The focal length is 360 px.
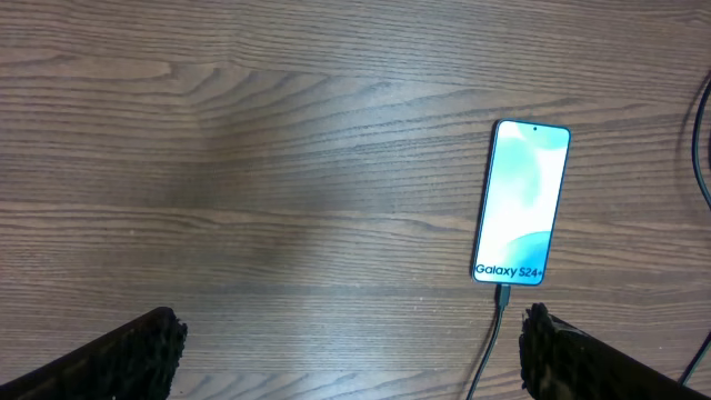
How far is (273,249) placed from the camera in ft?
1.09

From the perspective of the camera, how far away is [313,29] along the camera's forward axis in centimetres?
30.8

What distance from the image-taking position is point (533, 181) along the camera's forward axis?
0.34 metres

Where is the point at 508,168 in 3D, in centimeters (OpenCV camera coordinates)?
(14.3, -3.0, 33.8)

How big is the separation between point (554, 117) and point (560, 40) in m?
0.07

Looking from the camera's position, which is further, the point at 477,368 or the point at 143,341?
the point at 477,368

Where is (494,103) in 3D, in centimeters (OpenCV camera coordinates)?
(12.9, -9.0, 33.6)

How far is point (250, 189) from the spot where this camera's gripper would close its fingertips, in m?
0.25

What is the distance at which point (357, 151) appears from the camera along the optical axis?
1.076 feet

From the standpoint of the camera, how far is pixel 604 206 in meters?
0.37

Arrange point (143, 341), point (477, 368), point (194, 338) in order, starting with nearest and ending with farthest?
point (143, 341) < point (194, 338) < point (477, 368)

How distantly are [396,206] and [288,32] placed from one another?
0.18 meters

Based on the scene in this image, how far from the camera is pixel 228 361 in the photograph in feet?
1.13

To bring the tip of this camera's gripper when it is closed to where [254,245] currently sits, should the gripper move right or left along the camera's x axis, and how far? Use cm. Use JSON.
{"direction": "left", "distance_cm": 9.2}

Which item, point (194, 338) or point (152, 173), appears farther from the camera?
point (194, 338)

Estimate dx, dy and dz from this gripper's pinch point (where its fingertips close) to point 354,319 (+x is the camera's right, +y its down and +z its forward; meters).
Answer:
(-0.001, 0.082, 0.257)

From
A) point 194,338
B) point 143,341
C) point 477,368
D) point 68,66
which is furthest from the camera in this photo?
point 477,368

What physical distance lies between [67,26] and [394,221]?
0.32 meters

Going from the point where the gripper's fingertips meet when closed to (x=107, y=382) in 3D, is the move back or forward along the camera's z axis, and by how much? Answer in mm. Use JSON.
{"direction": "back", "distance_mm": 26}

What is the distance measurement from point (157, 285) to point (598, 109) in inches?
17.68

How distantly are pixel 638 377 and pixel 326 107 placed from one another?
291 mm

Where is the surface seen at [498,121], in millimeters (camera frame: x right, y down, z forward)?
(133, -74, 338)

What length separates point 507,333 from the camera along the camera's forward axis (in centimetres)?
37.5

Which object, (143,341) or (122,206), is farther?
(122,206)

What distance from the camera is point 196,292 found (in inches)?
13.01

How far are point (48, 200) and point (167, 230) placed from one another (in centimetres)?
9.9

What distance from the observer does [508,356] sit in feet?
1.24
